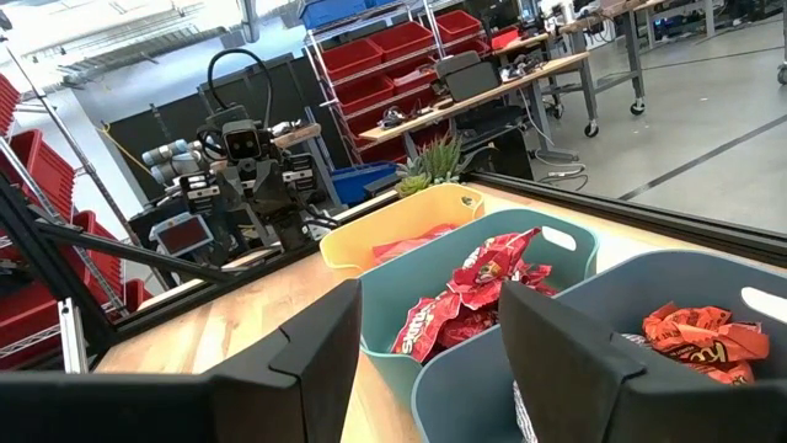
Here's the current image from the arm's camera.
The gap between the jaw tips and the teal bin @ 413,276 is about 30 centimetres.
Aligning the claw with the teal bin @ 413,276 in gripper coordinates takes 1 centimetre to the right and 14 centimetres down.
